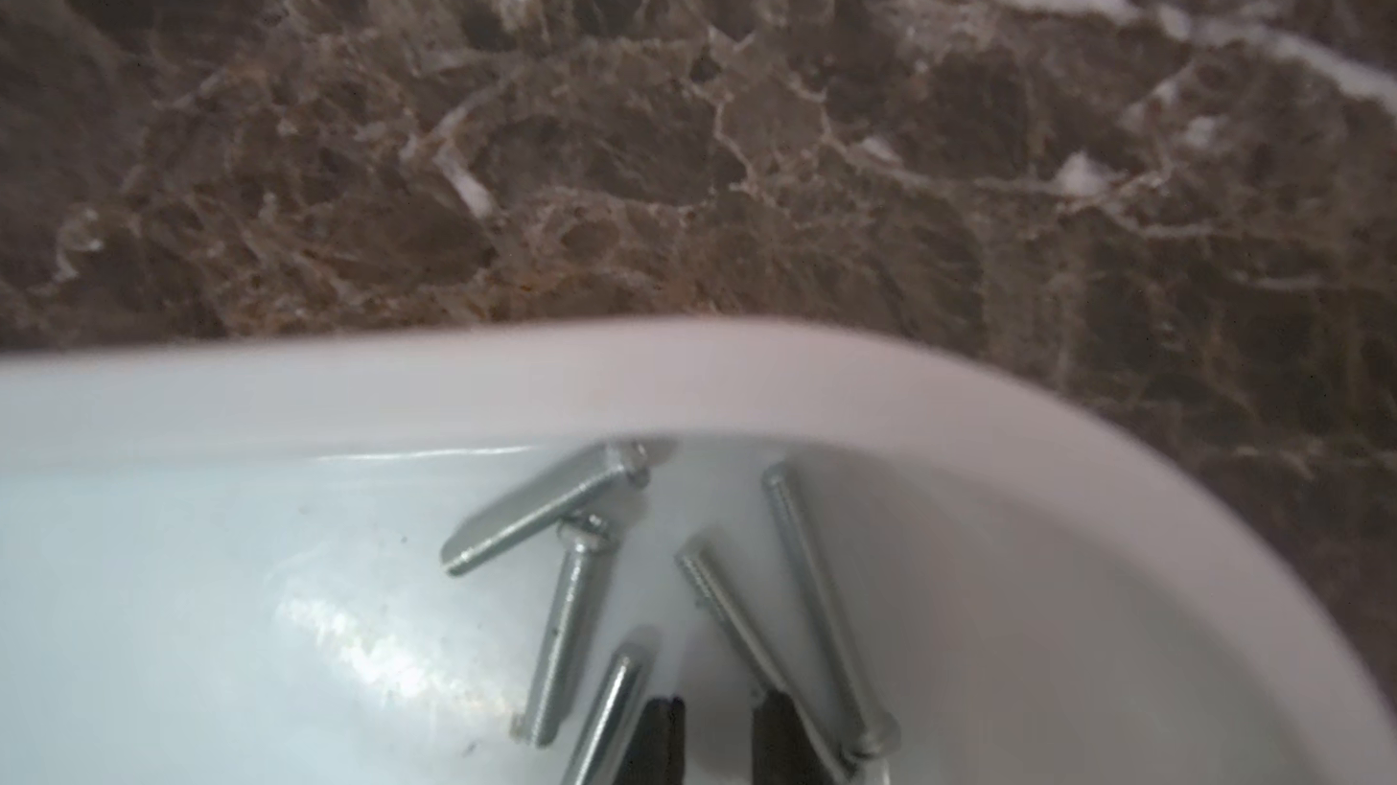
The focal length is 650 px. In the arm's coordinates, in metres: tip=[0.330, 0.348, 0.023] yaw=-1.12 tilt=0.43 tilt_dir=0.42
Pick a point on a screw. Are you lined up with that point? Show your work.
Screw: pixel (578, 480)
Spot straight below the gripper: (712, 713)
Error right in the image ≈ -0.020 m
Error up in the image ≈ 0.035 m
Image right, in the arm's axes = (cos(yaw), sin(yaw)) = (cos(-1.12), sin(-1.12)) = (0.436, -0.900)
Image up, in the arm's axes = (-sin(yaw), cos(yaw)) = (0.900, 0.436)
Move = error right × image right + error up × image up = -0.020 × (0.436, -0.900) + 0.035 × (0.900, 0.436) = (0.023, 0.033) m
Target = tip + move = (0.330, 0.348) + (0.023, 0.033) = (0.353, 0.381) m
Length of the move = √(0.023² + 0.033²) = 0.040 m
Lined up (within 0.02 m)? 0.040 ≥ 0.02, so no
